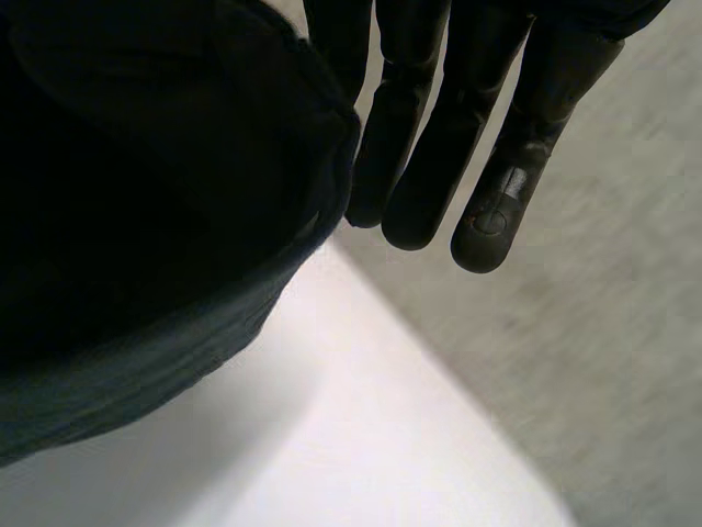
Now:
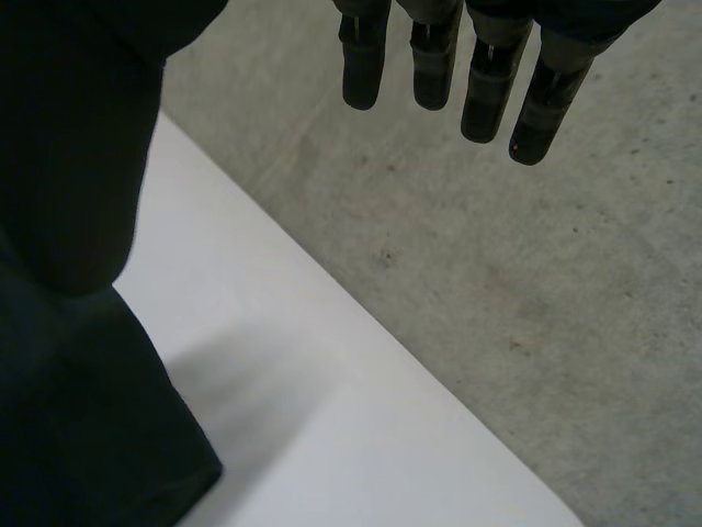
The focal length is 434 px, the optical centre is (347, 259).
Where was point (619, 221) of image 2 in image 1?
[627, 201]
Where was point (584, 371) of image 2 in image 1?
[580, 352]
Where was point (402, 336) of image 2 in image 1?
[399, 307]
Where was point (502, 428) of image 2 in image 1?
[494, 405]
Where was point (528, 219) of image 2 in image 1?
[535, 194]
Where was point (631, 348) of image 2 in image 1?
[629, 331]
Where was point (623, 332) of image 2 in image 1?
[623, 314]
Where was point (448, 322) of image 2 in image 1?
[446, 294]
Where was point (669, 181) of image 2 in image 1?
[682, 163]
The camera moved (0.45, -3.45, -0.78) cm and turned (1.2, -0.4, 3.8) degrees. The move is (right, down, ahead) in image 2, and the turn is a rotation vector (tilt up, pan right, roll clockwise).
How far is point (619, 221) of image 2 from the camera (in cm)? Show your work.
In image 1: (627, 201)
Lens distortion: small
Without the rotation = (627, 201) rotated by (-1.2, 0.4, -3.8) degrees = (626, 191)
Disparity in y = 191 − 221 = -30 px
Pixels from centre = 191 − 259 = -68 px
Depth = (focal length × move down − pixels from centre × move ahead) / disparity = (434 × (-3.45) − (-68) × (-0.78)) / (-30) = (-1497.3 − 53.04) / (-30) = -1550.34 / (-30) = 51.7 cm
